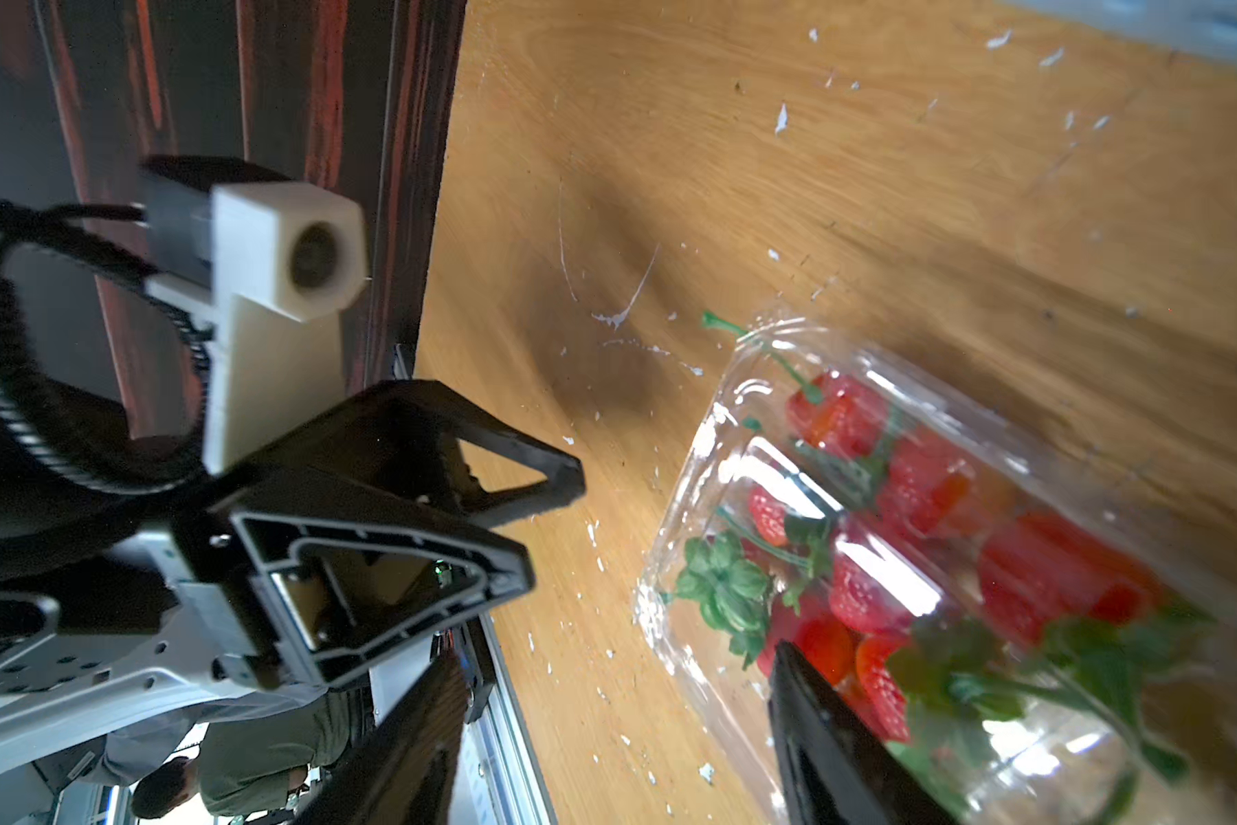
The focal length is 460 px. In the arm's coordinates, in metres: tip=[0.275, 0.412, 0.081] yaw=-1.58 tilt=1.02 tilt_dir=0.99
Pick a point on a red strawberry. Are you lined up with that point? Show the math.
Red strawberry: pixel (769, 511)
Where the gripper would land if lowered straight down: (770, 608)
Error right in the picture ≈ -0.004 m
Error up in the picture ≈ 0.024 m
Picture right, in the arm's axes = (cos(yaw), sin(yaw)) = (cos(-1.58), sin(-1.58)) = (-0.009, -1.000)
Picture up, in the arm's axes = (-sin(yaw), cos(yaw)) = (1.000, -0.009)
Move = error right × picture right + error up × picture up = -0.004 × (-0.009, -1.000) + 0.024 × (1.000, -0.009) = (0.024, 0.004) m
Target = tip + move = (0.275, 0.412) + (0.024, 0.004) = (0.299, 0.416) m
Distance to move = √(0.024² + 0.004²) = 0.024 m
Lined up (within 0.02 m)? 0.024 ≥ 0.02, so no
